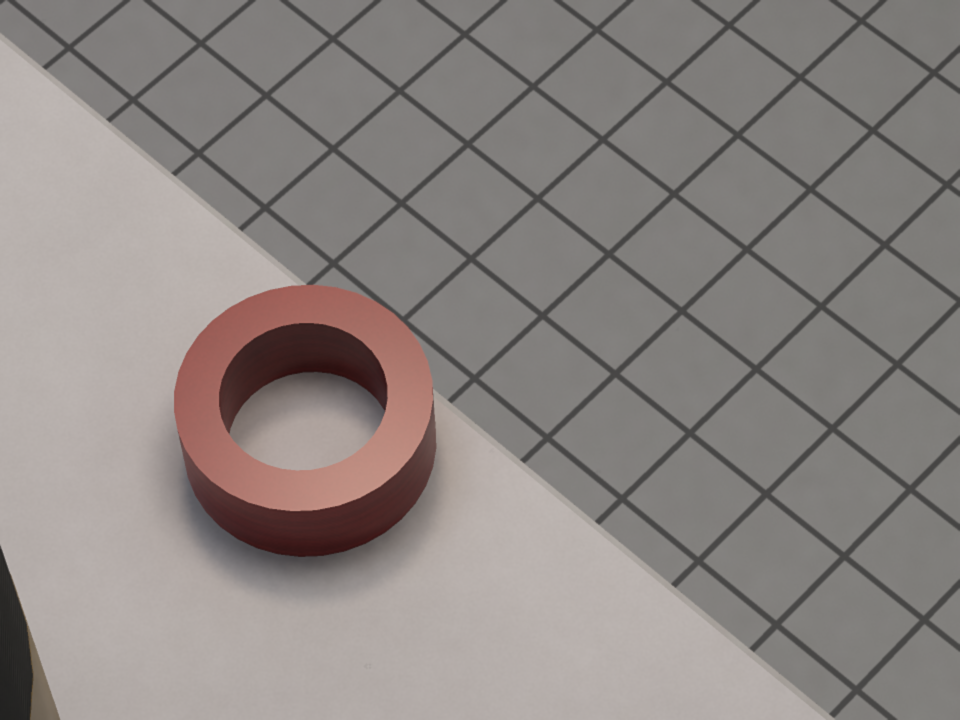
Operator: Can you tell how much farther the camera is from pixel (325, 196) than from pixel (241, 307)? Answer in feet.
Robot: 3.3 ft
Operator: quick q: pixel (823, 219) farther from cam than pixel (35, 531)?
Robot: yes
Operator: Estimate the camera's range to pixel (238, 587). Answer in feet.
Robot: 2.0 ft
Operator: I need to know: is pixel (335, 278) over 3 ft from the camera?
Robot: yes
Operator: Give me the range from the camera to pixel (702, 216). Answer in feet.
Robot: 5.3 ft
